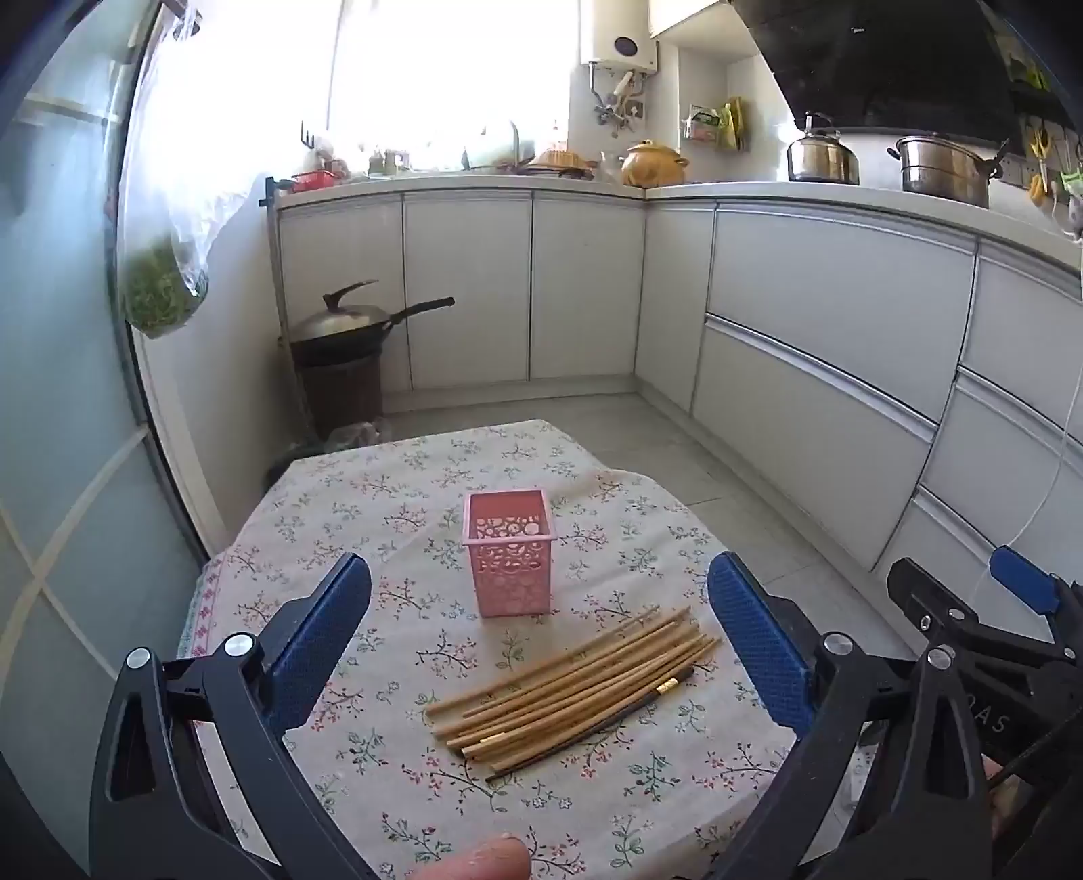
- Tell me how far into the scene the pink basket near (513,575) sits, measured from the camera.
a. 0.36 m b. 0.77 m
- a
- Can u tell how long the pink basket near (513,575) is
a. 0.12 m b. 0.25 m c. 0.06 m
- a
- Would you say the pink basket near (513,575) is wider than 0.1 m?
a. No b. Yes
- a
